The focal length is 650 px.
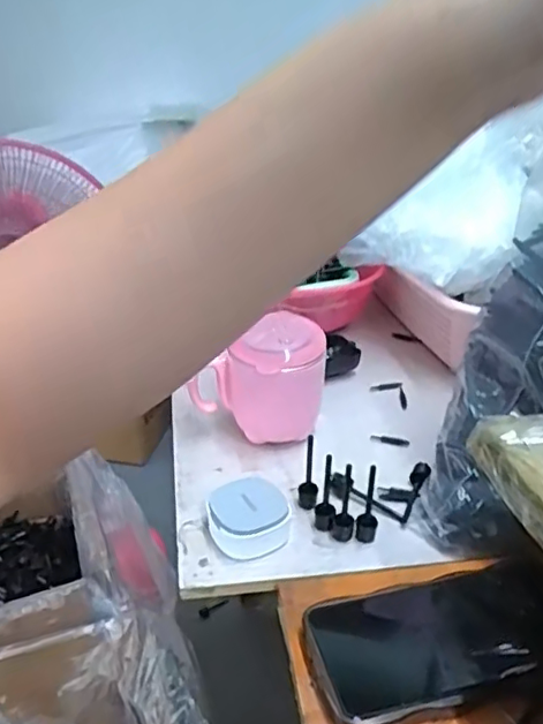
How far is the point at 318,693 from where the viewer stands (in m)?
0.349

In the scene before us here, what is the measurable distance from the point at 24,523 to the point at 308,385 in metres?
0.705

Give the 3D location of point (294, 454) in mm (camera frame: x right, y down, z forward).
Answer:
(19, 77, 534)

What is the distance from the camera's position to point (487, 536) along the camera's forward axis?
1.402 ft

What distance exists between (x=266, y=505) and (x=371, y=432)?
0.513 ft

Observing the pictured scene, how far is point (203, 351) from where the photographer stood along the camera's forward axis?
228 mm

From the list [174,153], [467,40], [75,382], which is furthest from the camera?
[75,382]

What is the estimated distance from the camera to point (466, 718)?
339mm

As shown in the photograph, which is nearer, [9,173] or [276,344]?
[276,344]

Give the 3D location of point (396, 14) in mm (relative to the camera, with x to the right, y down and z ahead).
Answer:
(29, -80, 152)

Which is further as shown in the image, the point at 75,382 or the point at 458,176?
the point at 458,176

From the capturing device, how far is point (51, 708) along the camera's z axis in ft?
2.252

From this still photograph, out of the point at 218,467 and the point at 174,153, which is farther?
the point at 218,467

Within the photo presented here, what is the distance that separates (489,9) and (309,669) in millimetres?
331

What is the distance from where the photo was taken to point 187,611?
1228 mm

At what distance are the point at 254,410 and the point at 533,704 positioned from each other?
278 millimetres

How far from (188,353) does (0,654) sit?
1.938ft

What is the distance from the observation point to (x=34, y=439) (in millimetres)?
226

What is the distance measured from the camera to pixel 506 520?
42.2 centimetres

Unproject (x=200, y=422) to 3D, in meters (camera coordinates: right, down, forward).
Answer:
(-0.063, 0.053, 0.568)

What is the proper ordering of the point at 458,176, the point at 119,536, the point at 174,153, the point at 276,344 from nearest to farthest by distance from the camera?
the point at 174,153, the point at 276,344, the point at 458,176, the point at 119,536

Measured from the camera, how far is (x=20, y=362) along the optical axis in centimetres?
21.4

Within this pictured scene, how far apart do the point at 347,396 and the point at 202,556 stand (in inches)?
9.23
